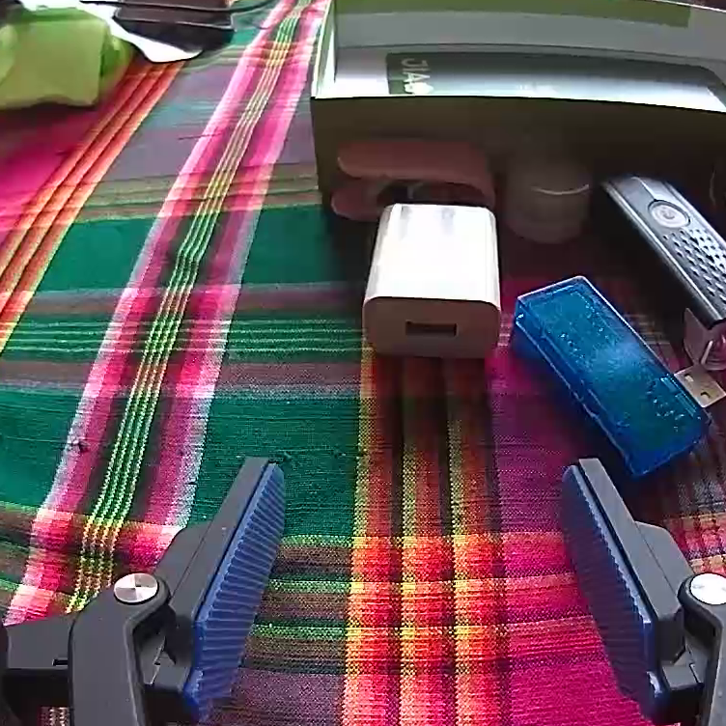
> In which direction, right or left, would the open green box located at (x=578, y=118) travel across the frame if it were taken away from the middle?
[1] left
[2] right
[2] right
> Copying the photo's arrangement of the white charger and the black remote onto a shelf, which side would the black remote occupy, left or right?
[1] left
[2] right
[2] right
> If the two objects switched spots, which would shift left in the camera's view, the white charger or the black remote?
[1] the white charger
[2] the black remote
[2] the black remote
